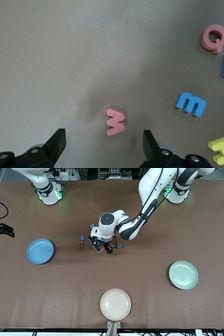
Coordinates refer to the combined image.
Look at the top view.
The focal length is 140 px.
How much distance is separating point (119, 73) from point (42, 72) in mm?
109

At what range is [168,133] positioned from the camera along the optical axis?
19.1cm

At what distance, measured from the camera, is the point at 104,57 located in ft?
0.624

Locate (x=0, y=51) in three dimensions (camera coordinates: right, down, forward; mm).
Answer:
(-157, -47, 188)

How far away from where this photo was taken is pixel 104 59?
0.190 m

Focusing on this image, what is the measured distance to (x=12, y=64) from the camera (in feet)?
0.618

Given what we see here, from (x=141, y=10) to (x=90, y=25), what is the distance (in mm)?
75

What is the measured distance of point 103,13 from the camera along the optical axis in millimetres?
190

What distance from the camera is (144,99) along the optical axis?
0.191 meters

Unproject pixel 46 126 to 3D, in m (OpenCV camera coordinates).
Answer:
(-0.093, 0.057, 0.189)

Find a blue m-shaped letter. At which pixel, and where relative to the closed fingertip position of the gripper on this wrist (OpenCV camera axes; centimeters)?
[190, 103], offset (11.6, -3.8, 1.8)

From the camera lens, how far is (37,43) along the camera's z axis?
0.189 meters

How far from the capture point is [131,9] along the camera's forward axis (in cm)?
19.0

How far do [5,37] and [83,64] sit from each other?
0.377 feet

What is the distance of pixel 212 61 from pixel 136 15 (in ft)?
0.419
